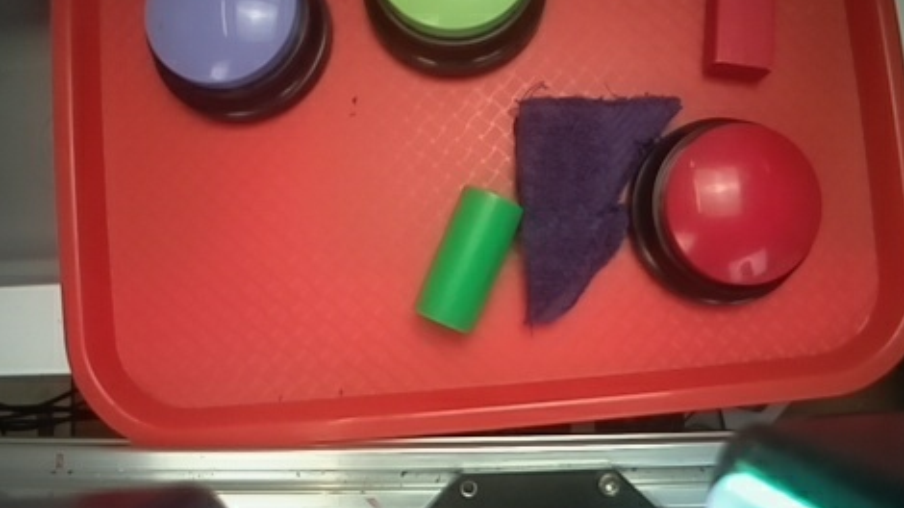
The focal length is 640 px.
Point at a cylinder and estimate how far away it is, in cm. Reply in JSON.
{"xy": [468, 258], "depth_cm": 27.7}
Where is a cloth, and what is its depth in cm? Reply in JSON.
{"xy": [574, 197], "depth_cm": 28.4}
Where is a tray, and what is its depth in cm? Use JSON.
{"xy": [287, 351], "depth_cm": 29.3}
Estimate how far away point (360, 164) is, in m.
0.298
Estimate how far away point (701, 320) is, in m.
0.297
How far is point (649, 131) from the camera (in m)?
0.287
